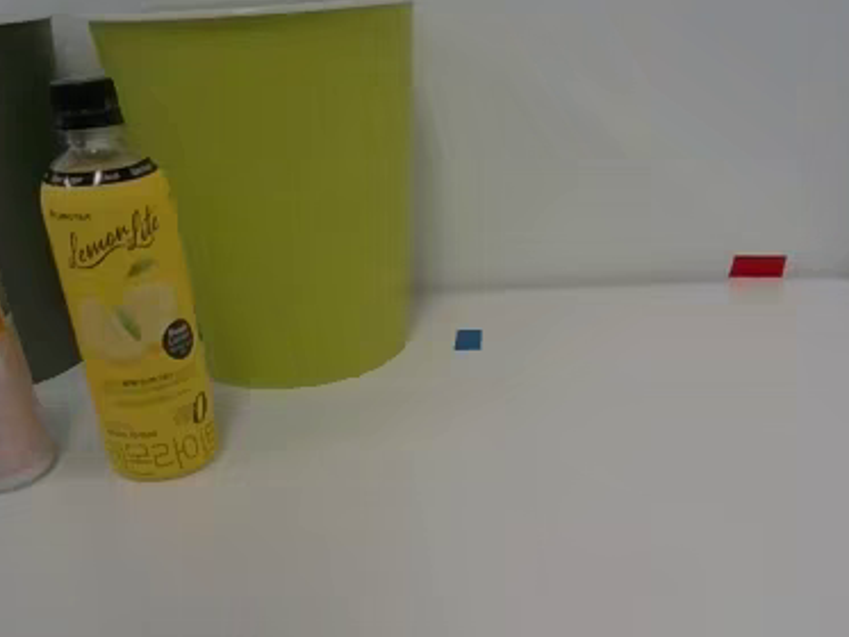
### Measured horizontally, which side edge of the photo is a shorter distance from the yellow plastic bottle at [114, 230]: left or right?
left

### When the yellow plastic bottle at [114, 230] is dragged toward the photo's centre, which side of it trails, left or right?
left

